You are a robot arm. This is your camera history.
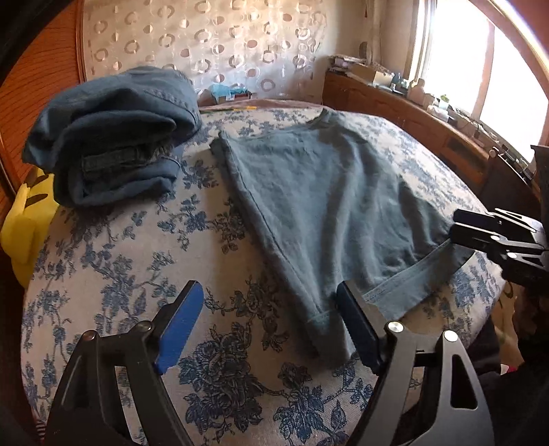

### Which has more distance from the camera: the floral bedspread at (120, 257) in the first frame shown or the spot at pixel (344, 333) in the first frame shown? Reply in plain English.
Probably the floral bedspread at (120, 257) in the first frame shown.

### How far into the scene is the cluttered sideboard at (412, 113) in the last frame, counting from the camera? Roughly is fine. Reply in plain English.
Its depth is about 43 in.

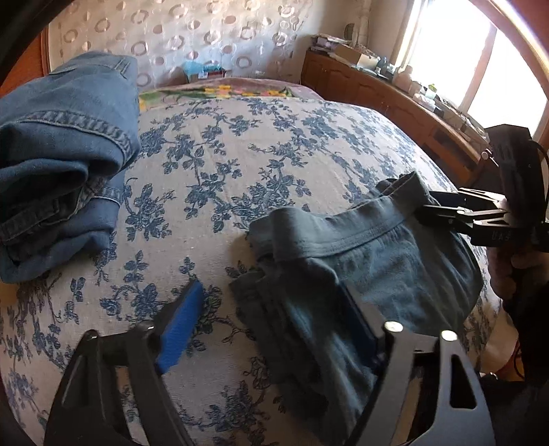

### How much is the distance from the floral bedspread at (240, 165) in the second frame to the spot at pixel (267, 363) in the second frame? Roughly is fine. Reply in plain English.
Somewhere around 7 in.

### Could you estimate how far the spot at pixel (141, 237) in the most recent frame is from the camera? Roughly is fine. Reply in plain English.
I'd estimate 5 in.

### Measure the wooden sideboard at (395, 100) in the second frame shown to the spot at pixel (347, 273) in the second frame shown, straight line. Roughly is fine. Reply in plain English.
That's roughly 61 in.

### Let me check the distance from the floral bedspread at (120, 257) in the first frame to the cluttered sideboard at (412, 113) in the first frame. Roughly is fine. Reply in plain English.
They're about 67 in apart.

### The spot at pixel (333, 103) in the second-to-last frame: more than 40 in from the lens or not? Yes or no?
Yes.

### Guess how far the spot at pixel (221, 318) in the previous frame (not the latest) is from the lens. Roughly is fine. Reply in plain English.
5 in or so.

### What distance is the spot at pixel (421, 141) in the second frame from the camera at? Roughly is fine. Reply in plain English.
Roughly 40 in.

